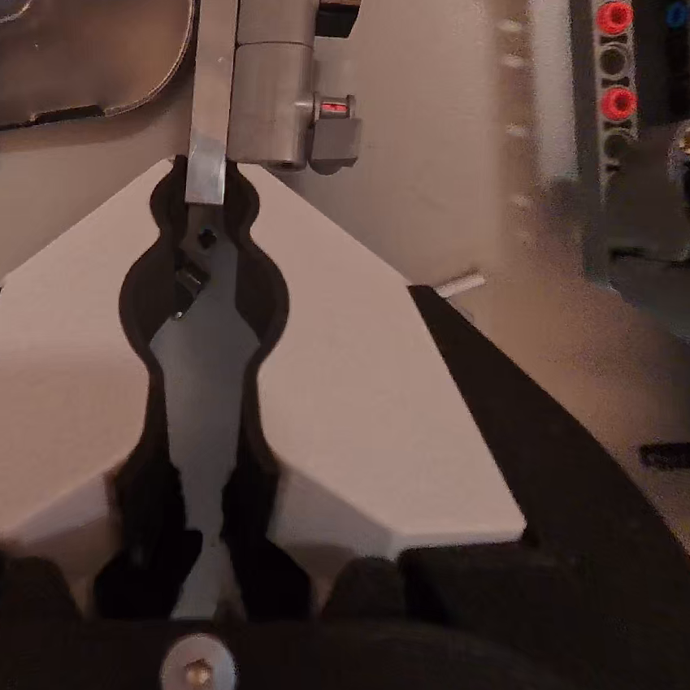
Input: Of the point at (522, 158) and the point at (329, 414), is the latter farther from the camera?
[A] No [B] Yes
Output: [A] No
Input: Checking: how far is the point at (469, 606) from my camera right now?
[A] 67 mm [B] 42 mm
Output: [A] 67 mm
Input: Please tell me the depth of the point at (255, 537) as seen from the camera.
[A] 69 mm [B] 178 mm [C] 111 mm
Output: [B] 178 mm
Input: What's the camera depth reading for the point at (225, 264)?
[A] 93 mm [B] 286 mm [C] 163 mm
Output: [C] 163 mm
